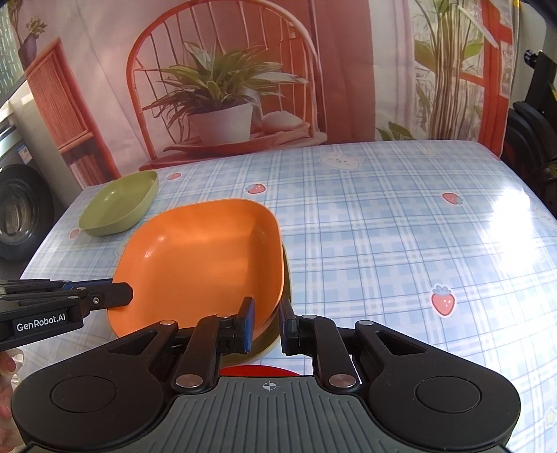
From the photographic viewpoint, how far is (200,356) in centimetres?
6.7

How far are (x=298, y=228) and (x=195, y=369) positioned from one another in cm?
24.7

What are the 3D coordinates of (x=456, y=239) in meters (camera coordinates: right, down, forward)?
(0.213, -0.005, 0.235)

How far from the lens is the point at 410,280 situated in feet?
0.717

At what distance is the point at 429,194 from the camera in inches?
11.50

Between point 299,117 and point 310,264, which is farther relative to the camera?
point 299,117

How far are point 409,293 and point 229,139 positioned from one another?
488mm

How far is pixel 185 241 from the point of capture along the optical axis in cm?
23.0

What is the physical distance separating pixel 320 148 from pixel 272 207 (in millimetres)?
180

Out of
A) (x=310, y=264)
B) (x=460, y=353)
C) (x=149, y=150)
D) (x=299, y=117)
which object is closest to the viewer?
(x=460, y=353)

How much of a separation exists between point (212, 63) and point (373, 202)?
409 millimetres

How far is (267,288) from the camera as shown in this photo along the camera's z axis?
6.83 inches

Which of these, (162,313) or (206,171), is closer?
(162,313)

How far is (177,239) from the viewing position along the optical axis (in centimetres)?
23.0

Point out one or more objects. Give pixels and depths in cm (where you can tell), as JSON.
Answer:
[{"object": "olive plate", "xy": [268, 340]}, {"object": "orange plate", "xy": [205, 258], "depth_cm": 21.8}, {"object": "table", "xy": [383, 227], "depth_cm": 27.0}]

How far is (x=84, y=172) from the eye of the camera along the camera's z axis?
0.609 metres

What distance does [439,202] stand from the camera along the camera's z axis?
0.913ft

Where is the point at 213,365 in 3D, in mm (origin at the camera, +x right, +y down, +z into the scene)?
(-15, 33, 64)
